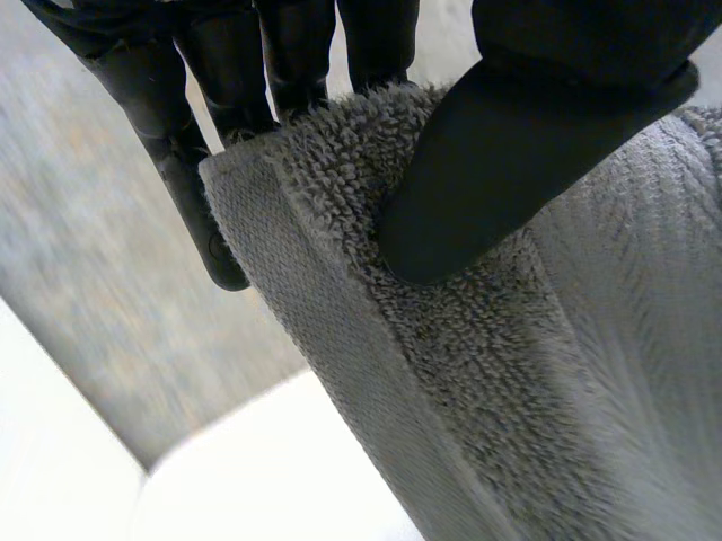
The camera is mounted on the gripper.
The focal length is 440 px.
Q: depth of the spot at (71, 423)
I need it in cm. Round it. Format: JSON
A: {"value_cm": 53}
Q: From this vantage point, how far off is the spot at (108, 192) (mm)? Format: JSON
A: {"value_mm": 542}
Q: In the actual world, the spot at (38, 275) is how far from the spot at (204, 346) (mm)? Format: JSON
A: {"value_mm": 218}
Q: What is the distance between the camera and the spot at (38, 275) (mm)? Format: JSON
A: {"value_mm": 542}
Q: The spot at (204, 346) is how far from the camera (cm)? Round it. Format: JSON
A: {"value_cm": 61}
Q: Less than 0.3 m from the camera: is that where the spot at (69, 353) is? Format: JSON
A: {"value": false}
